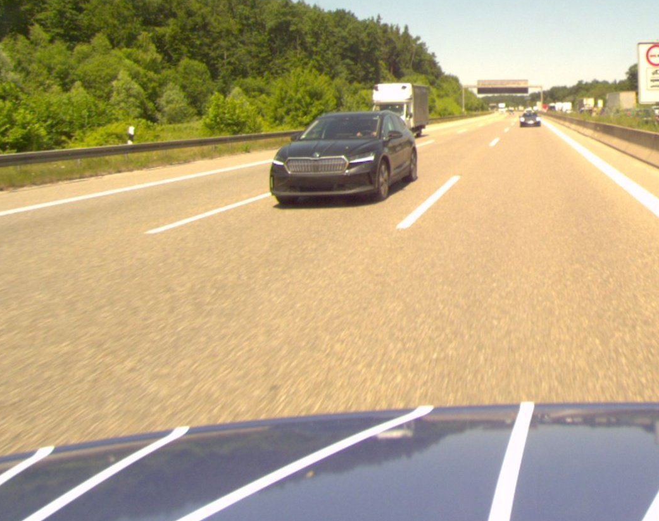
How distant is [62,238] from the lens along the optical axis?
1037 cm

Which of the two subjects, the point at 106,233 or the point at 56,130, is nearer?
the point at 106,233

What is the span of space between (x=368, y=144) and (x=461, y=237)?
12.1 feet

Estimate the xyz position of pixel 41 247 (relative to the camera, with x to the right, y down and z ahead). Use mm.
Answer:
(-3596, -329, 9704)

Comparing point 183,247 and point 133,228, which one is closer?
point 183,247

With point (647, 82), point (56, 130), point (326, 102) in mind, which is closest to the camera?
point (647, 82)

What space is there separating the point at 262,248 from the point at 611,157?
13.0 m

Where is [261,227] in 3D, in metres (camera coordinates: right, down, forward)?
(-0.89, -0.53, 9.73)

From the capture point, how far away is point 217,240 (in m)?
9.05

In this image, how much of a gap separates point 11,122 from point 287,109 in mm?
19554

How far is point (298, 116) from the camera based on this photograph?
46898 millimetres

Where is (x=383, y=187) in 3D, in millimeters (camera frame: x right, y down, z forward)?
(980, -1234, 10506)

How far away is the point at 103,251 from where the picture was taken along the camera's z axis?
9.01 meters

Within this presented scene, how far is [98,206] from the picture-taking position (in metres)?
13.5

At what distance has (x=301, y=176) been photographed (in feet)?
33.3

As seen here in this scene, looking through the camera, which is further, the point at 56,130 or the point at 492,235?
the point at 56,130

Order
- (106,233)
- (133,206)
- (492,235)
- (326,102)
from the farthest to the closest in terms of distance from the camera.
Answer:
(326,102) → (133,206) → (106,233) → (492,235)

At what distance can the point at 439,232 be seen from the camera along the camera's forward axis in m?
8.07

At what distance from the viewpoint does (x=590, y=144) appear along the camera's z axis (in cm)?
2343

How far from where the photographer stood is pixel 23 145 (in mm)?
31510

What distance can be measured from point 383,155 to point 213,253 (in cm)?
345

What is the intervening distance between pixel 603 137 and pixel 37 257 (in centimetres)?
2108

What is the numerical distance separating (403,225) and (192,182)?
9.74m
